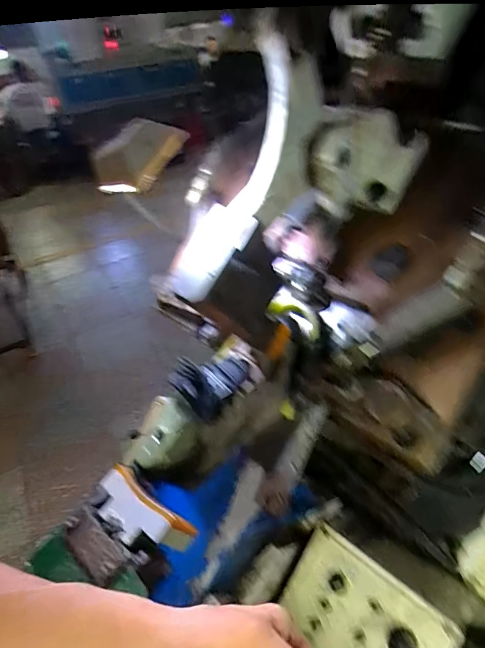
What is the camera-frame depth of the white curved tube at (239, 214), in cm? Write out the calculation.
Edge pixels: (286, 47), (188, 300)
Real size across the line of sight ≈ 29.4 cm
Size in pixels = √((286 - 188)² + (300 - 47)²) = 271 px
Focal length ≈ 400 px
Distance = focal length × real size / size in pixels = 400 × 29.4 / 271 = 43.4 cm
